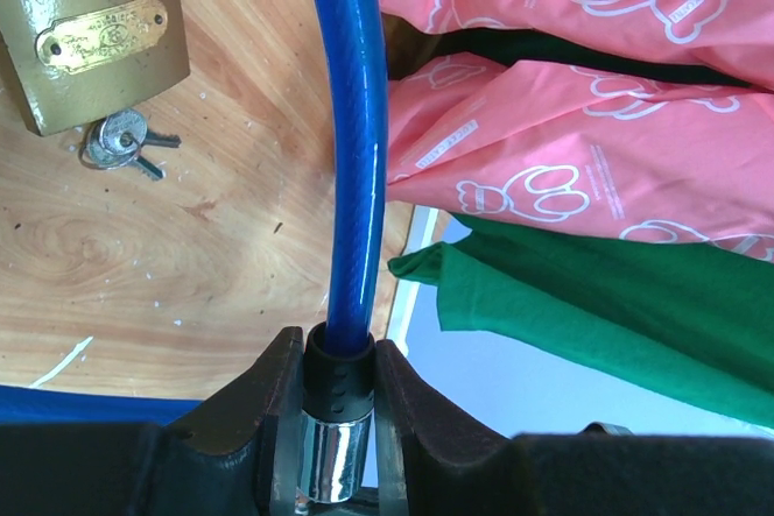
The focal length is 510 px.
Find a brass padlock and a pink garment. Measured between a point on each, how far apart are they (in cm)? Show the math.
Brass padlock: at (97, 51), depth ≈ 16.2 cm
Pink garment: at (574, 150), depth ≈ 23.3 cm
Offset in the image plane ≈ 18.8 cm
Depth offset = 23.3 - 16.2 = 7.1 cm
Total distance = √(offset in the image plane² + depth offset²) = √(18.8² + 7.1²) = 20.1 cm
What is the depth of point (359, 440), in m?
0.14
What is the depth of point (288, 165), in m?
0.32
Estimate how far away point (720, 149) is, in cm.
20.5
